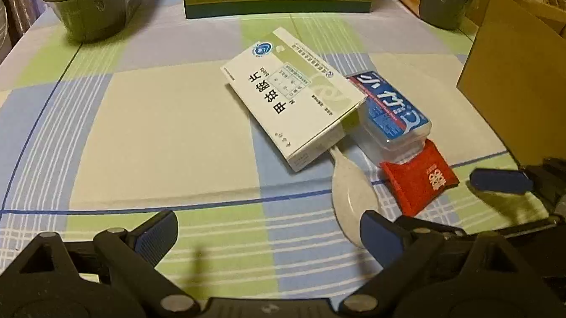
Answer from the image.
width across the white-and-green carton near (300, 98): 6.9 centimetres
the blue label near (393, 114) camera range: 22.8 centimetres
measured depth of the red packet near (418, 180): 20.7 centimetres
